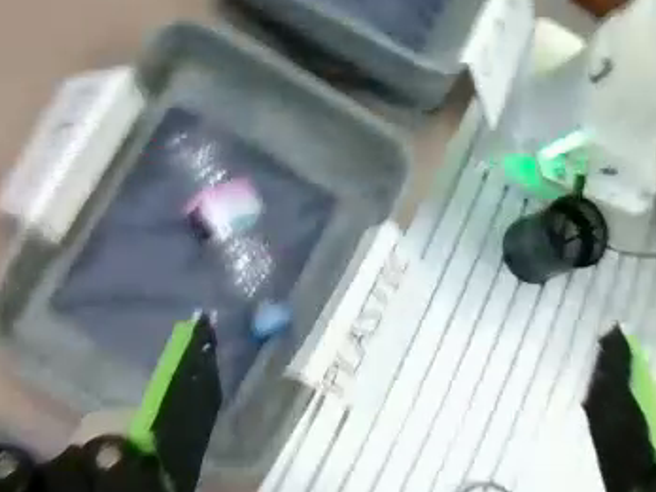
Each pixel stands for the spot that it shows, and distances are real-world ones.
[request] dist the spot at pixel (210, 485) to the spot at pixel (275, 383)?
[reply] 9.9 centimeters
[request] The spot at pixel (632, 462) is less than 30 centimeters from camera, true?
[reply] Yes
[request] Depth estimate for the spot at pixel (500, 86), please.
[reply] 59.0 centimeters
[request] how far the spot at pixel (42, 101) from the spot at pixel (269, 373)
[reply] 29.8 centimeters
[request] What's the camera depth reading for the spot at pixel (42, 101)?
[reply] 54.6 centimeters
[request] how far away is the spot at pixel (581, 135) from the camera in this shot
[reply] 71.8 centimeters
